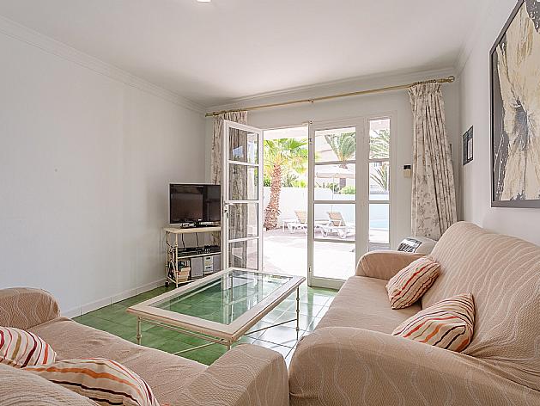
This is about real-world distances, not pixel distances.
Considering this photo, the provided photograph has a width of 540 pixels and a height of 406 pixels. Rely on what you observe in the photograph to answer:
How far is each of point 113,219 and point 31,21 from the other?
74.9 inches

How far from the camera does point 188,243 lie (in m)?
4.44

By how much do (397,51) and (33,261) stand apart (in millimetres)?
3901

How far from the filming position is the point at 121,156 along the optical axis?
341 centimetres

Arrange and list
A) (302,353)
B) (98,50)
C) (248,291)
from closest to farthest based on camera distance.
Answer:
(302,353), (248,291), (98,50)

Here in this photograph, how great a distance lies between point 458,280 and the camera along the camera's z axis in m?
1.44

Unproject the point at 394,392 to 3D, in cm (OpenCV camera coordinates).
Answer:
(36, 55, 87)

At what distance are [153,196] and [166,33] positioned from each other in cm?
199

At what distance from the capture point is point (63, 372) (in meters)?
0.65

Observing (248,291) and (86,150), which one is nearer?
(248,291)

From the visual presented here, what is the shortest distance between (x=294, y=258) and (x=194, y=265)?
2661mm

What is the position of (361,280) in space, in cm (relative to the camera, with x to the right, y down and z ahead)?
(73, 62, 239)

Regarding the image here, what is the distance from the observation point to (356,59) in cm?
311

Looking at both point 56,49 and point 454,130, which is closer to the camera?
point 56,49

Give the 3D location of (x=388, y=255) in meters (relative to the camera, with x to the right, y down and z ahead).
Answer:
(1.00, 0.44, 2.53)

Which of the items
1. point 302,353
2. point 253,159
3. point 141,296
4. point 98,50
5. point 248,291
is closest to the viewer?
point 302,353

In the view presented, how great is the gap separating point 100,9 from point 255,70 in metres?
1.57

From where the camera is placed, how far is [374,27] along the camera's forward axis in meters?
2.52

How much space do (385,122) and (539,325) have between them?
3.16 m

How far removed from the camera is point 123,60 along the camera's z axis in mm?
3088

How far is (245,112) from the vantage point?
430 cm

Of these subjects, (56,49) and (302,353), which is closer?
(302,353)

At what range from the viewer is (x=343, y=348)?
37.7 inches
